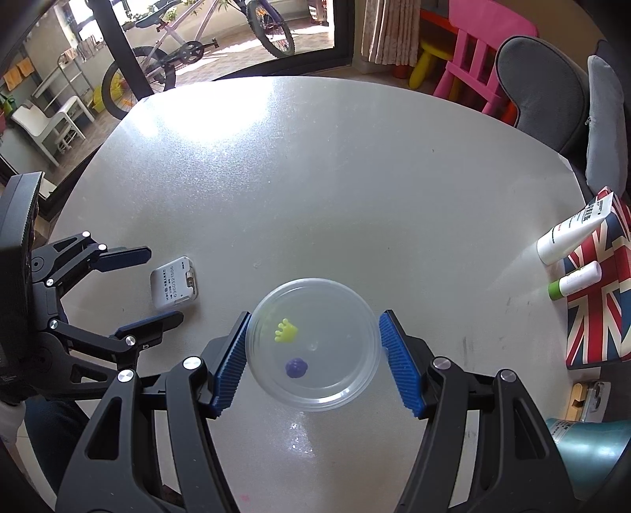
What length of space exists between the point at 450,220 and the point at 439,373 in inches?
6.44

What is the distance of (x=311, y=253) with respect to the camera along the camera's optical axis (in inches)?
7.48

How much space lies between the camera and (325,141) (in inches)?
9.26

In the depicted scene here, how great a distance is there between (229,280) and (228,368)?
115 mm

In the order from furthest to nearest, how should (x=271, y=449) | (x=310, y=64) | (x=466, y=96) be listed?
(x=310, y=64)
(x=466, y=96)
(x=271, y=449)

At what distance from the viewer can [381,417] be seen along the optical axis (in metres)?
0.140

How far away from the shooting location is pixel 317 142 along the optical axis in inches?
9.27

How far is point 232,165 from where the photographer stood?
233 millimetres

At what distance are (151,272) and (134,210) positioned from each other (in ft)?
0.315

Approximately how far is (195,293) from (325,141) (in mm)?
193

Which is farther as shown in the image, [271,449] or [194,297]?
[194,297]

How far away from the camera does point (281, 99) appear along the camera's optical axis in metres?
0.275

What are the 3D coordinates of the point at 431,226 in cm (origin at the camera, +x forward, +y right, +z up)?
(19.2, 10.0, 2.5)

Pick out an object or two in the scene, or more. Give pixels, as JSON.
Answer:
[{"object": "bicycle", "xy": [189, 51]}, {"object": "teal can", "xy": [588, 446]}, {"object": "clear round plastic container", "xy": [316, 339]}]

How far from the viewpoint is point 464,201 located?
0.651 ft

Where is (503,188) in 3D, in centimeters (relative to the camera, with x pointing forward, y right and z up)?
(20.3, 20.9, 7.5)

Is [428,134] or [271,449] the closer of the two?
[271,449]

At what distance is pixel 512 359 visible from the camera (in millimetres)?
141
